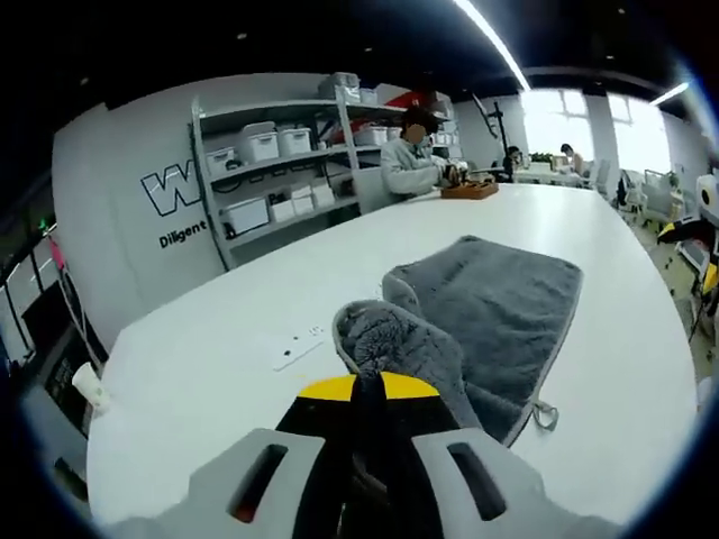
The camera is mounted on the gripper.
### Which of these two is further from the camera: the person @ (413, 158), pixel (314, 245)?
person @ (413, 158)

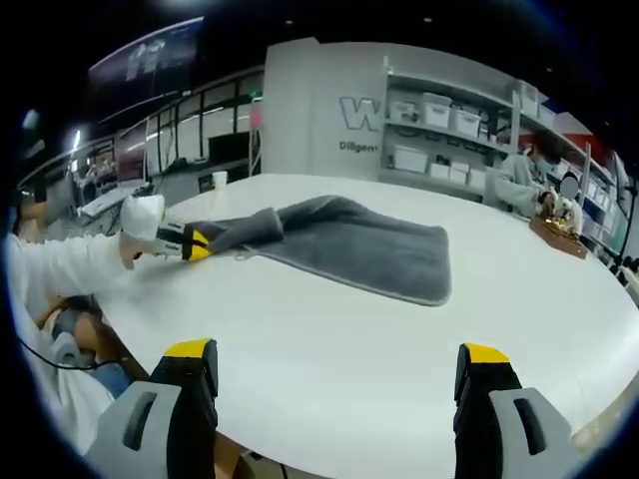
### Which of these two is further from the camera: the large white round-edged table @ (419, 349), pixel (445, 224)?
pixel (445, 224)

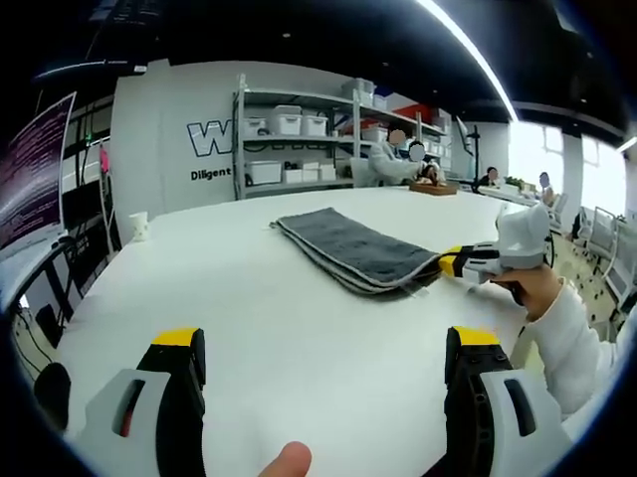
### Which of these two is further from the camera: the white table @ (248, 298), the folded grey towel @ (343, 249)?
folded grey towel

